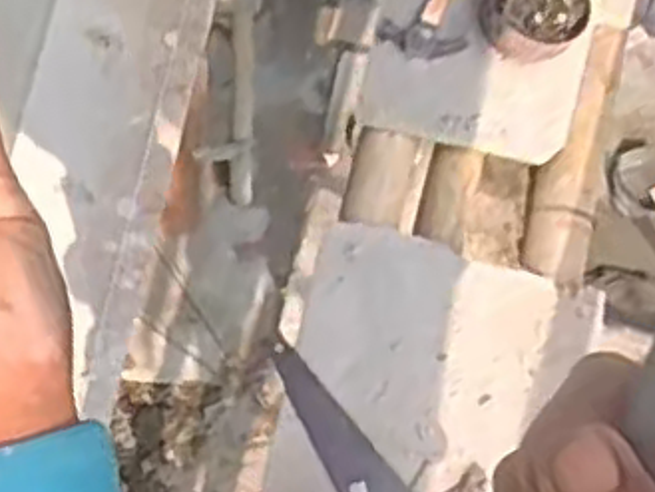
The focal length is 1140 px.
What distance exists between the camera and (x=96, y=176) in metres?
0.70

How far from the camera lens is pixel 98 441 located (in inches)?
12.58

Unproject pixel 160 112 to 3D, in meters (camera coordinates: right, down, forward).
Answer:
(-0.107, -0.083, 0.731)

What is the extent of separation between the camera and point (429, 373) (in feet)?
4.57

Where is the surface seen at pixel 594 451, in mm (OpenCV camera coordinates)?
(58, 45, 246)

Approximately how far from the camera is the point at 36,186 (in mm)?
673

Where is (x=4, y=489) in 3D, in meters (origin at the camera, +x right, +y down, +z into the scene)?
(-0.086, 0.064, 0.293)

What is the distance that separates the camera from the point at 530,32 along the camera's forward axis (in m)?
1.54

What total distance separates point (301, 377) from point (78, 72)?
0.71 meters

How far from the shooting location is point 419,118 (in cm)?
157.3

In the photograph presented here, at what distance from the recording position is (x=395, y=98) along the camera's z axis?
1580 mm

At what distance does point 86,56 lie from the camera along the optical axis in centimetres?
71.1

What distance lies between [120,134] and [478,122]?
91.3 cm

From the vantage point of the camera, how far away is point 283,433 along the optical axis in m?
1.34
